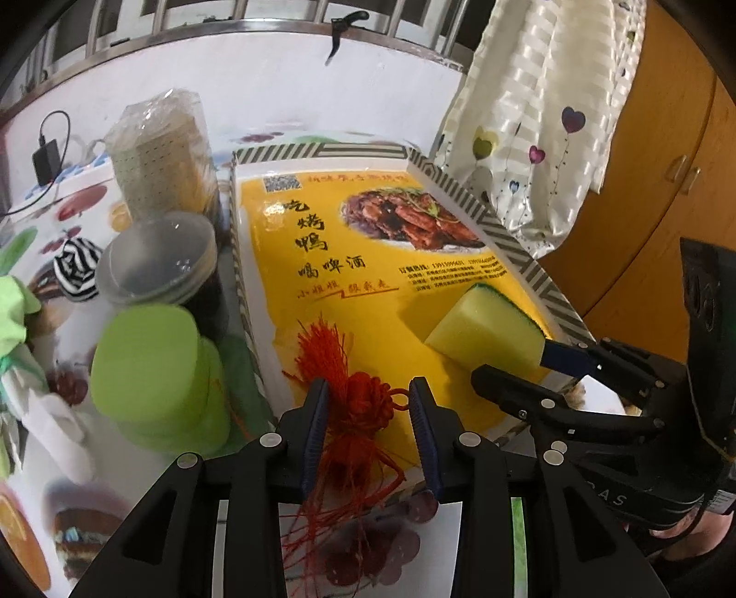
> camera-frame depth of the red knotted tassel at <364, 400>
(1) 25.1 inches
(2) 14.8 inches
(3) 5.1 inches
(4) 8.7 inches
3
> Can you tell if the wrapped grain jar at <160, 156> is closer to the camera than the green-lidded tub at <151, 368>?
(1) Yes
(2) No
2
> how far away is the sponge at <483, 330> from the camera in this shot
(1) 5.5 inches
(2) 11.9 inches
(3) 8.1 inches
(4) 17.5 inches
1
